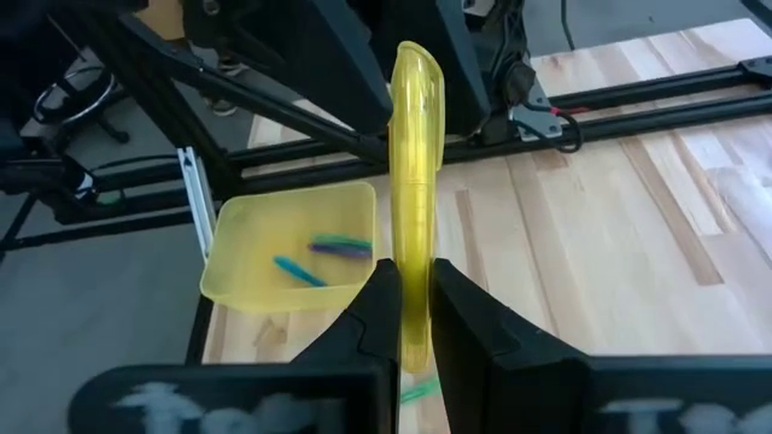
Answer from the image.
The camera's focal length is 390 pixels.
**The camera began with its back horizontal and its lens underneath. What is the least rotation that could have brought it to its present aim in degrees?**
roughly 35°

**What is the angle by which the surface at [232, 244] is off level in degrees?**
roughly 85°

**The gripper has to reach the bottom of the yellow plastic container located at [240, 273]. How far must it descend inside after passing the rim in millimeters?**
roughly 63 mm

